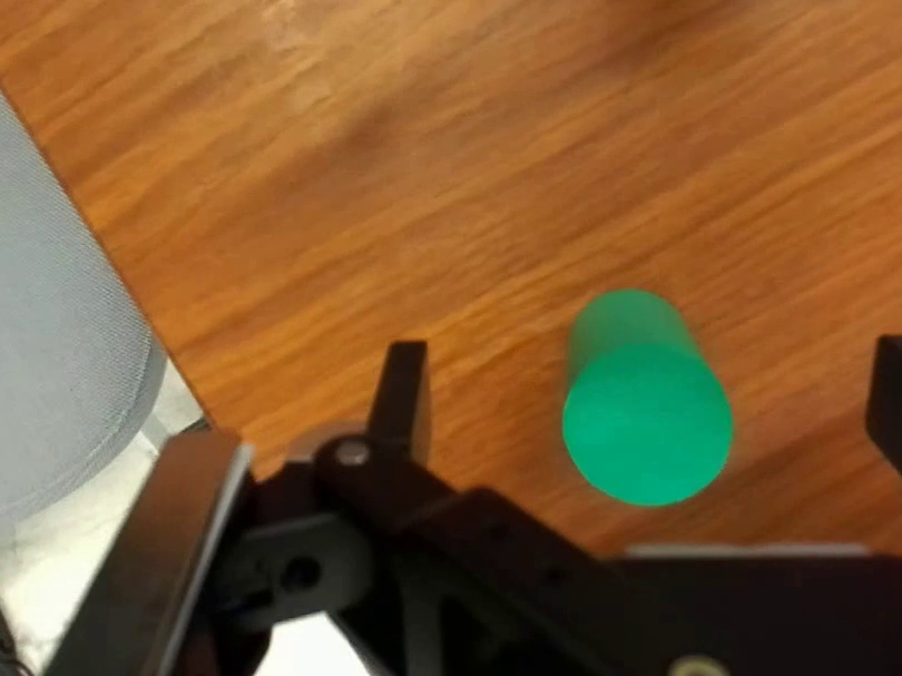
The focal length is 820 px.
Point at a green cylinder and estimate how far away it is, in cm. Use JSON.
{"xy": [647, 418], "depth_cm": 13.7}
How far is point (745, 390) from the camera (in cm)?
19.6
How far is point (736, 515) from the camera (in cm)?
20.0
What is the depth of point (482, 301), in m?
0.200
